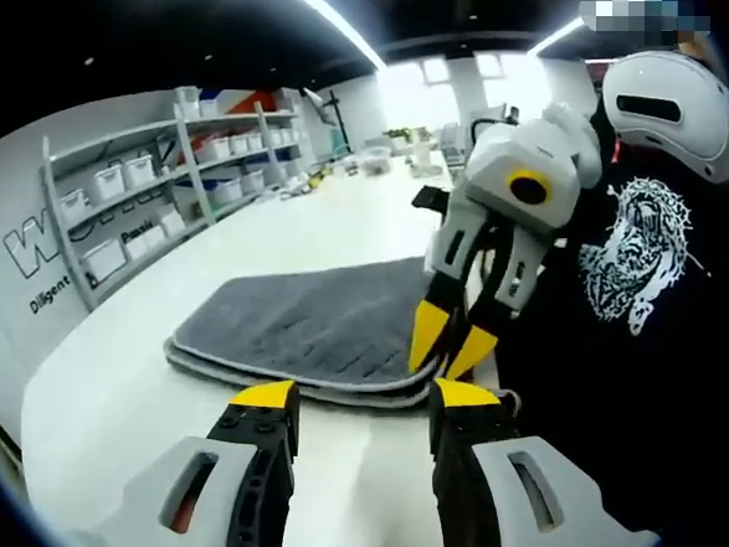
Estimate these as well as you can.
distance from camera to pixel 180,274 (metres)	0.578
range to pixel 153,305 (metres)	0.436
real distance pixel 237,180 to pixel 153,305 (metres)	3.015
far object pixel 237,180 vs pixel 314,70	pixel 314,70
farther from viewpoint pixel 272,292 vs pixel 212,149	pixel 212,149
